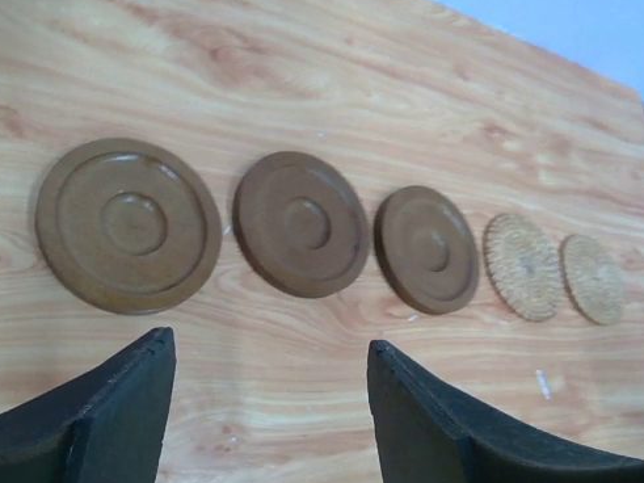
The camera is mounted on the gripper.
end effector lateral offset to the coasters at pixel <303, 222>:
right 0.019 metres
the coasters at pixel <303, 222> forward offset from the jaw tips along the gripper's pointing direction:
0.189 metres
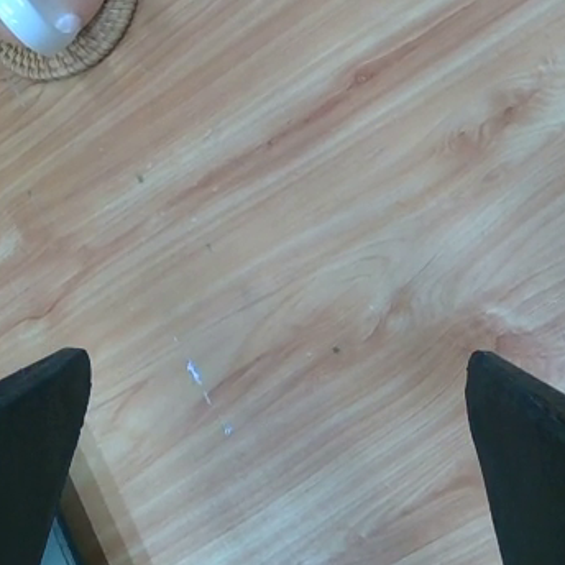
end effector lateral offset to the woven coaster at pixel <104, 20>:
left 0.099 metres
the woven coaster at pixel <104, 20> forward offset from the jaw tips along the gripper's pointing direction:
0.245 metres
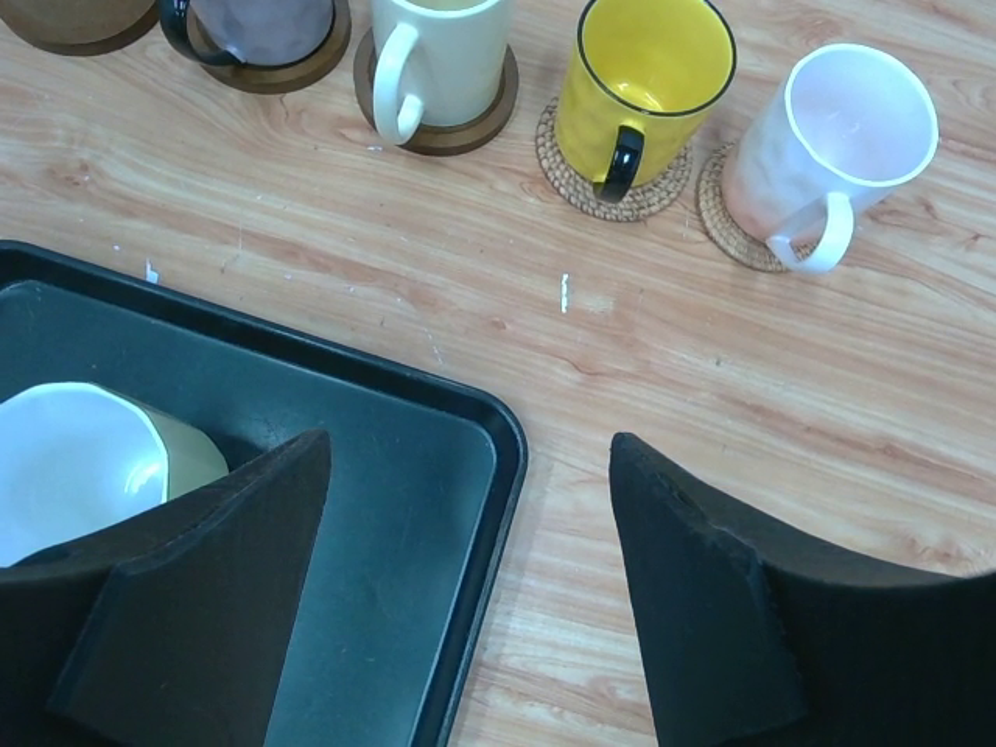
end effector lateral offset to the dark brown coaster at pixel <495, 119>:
right 0.008 metres
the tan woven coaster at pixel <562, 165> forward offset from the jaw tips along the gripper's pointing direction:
0.281 metres
